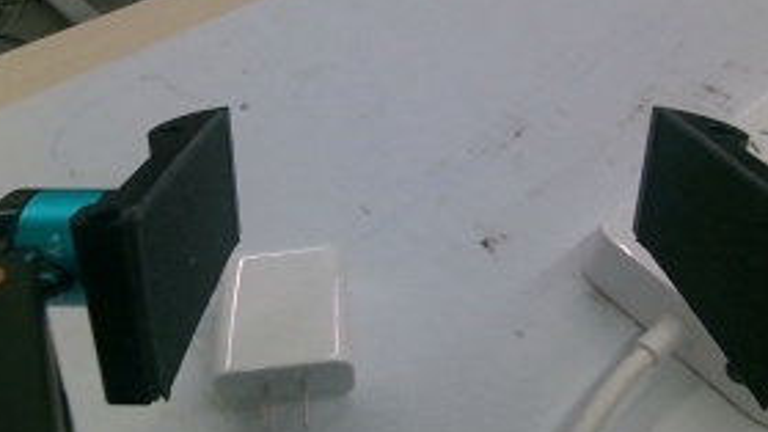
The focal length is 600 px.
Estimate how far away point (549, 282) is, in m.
0.251
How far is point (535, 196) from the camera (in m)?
0.286
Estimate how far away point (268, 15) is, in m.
0.404
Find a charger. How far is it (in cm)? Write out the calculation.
Location: (287, 320)
Opposite edges: (270, 255), (286, 394)
Size in pixels = √((286 - 270)² + (394 - 255)²) = 140 px
True size ≈ 5.0 cm
Distance from the camera = focal length · true size / size in pixels = 600 · 5.0 / 140 = 21.4 cm
